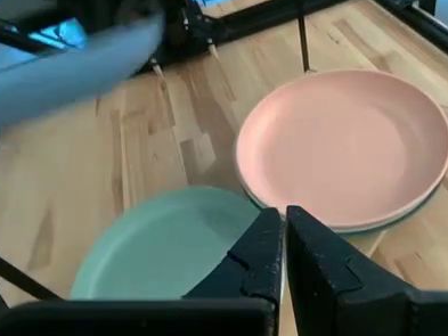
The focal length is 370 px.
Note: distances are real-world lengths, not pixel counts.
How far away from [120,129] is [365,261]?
1.853ft

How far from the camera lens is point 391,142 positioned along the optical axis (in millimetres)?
335

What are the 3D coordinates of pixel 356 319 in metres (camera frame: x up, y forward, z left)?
(-0.021, 0.052, -0.019)

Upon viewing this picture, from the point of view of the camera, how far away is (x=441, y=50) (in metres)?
0.518

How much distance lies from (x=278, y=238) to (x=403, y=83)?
322mm

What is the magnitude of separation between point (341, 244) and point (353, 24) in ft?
2.075

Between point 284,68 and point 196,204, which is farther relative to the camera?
point 284,68

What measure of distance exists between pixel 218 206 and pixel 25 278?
0.562ft

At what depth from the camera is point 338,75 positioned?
372mm

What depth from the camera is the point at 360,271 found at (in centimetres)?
6.6

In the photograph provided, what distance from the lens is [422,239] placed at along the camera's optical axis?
35.0 cm

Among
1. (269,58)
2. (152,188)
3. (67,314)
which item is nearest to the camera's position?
(67,314)

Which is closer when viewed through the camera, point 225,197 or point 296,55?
point 225,197

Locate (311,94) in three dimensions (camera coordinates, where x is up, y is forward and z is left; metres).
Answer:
(0.076, 0.378, -0.092)

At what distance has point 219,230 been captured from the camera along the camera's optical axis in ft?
1.152

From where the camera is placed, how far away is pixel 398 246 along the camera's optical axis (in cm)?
35.3

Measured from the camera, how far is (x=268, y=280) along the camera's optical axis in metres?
0.064

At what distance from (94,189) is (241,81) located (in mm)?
277

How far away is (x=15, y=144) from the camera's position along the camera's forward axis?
0.644 meters

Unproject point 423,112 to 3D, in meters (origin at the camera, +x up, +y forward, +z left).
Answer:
(0.052, 0.328, -0.184)

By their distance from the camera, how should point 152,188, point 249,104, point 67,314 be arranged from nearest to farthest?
point 67,314 → point 152,188 → point 249,104

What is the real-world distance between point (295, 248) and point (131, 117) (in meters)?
0.559

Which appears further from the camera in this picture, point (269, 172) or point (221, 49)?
point (221, 49)
